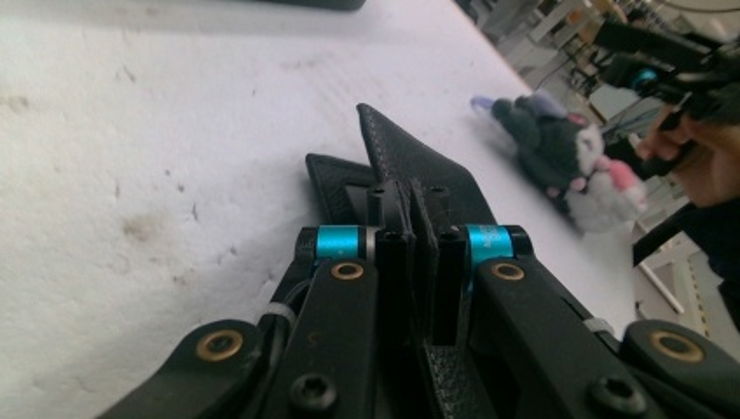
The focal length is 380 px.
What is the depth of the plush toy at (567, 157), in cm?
28.7
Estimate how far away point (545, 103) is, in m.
0.275
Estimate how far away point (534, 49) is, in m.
2.541
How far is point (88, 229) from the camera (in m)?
0.095
